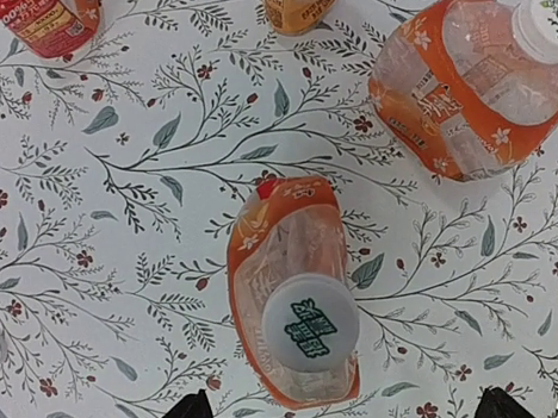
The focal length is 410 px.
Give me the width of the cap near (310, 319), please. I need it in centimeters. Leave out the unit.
3

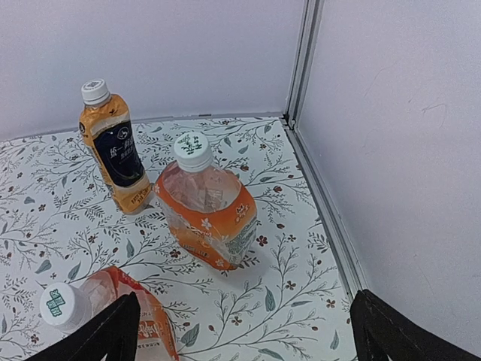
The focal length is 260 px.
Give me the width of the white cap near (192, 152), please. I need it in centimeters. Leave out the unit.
3

